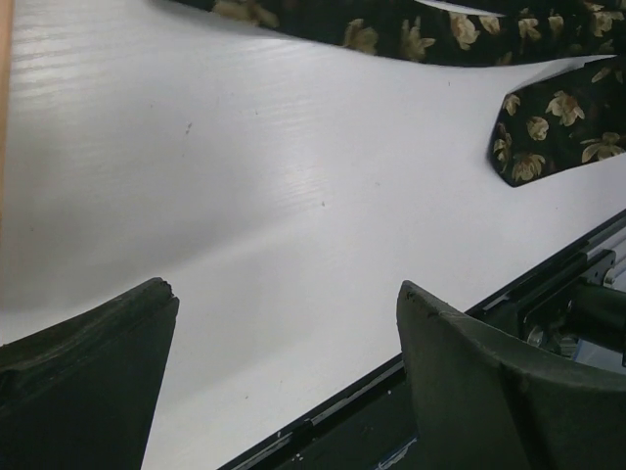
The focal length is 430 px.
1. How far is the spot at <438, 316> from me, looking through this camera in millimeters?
It's about 105 millimeters away.
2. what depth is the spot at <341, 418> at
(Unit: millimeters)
307 millimeters.
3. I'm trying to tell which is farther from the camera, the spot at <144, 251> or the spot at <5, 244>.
The spot at <144, 251>, by depth.
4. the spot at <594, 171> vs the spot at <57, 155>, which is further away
That's the spot at <594, 171>.
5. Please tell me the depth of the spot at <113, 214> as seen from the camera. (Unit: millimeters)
Approximately 185 millimeters.
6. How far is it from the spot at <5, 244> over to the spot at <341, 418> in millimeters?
Close to 241 millimeters.
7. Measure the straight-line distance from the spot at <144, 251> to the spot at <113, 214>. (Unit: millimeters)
Just about 22 millimeters.
